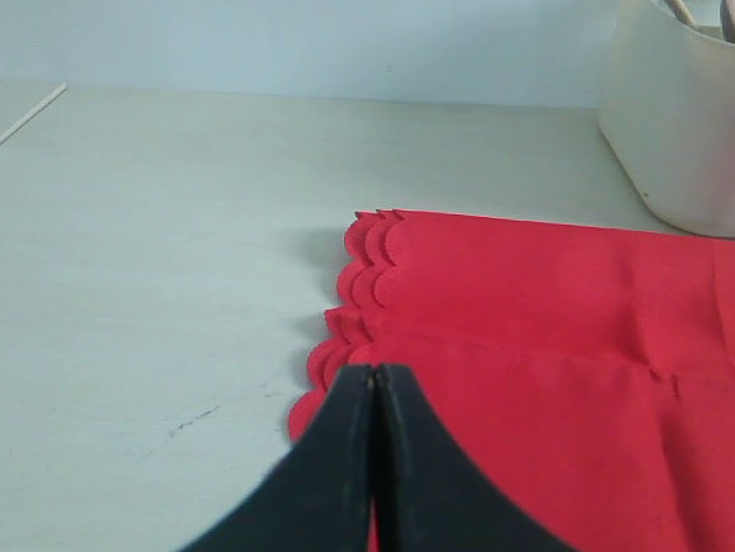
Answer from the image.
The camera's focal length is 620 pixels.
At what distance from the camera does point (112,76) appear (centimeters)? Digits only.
66.6

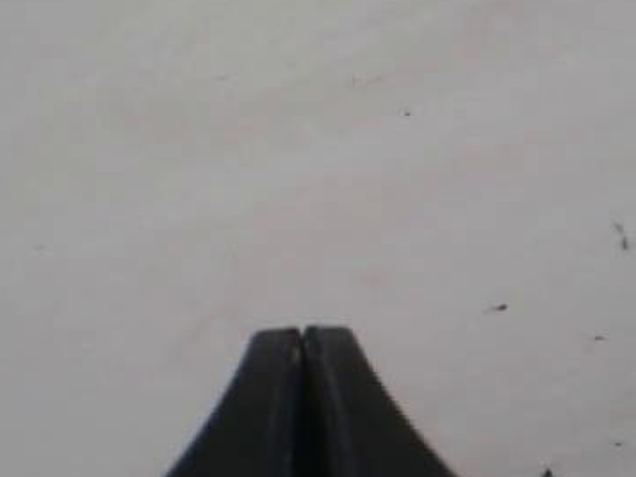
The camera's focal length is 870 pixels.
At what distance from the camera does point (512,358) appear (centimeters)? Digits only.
25.9

